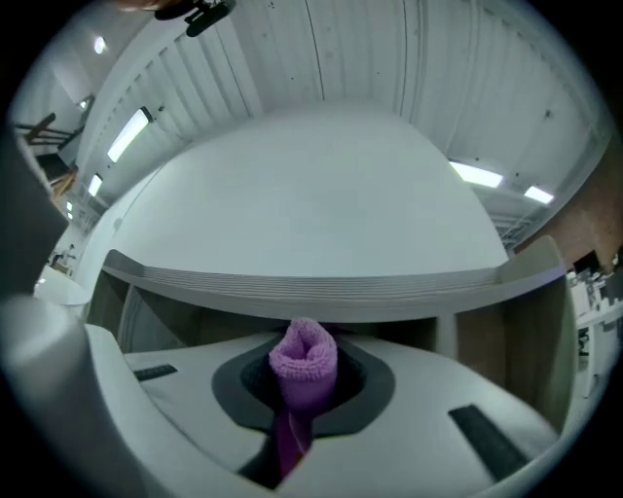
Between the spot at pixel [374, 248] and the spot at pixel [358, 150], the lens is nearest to the spot at pixel [374, 248].
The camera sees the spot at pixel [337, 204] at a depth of 30 centimeters.
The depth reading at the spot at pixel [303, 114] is 75 centimeters.
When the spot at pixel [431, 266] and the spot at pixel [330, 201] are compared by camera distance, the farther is the spot at pixel [330, 201].
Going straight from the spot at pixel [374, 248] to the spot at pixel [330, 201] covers 14 centimeters.
